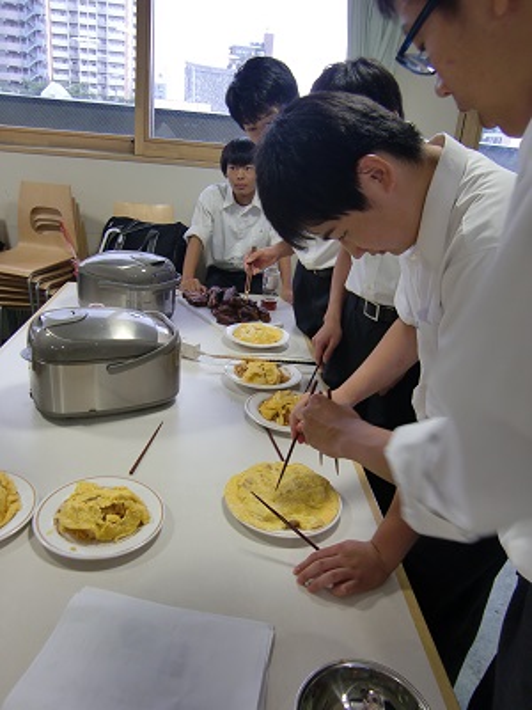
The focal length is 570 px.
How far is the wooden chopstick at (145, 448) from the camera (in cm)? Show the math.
Edge pixels: (162, 421), (130, 475)
Real size ≈ 13.6 cm
Apparent size = √((162 − 130)² + (475 − 421)²) = 63 px
Depth = focal length × real size ÷ apparent size = 570 × 13.6 ÷ 63 = 123.0 cm
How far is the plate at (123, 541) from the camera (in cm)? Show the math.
Edge pixels: (32, 531), (163, 507)
Real size ≈ 23.0 cm
Apparent size = √((163 − 32)² + (531 − 507)²) = 133 px
Depth = focal length × real size ÷ apparent size = 570 × 23.0 ÷ 133 = 98.6 cm
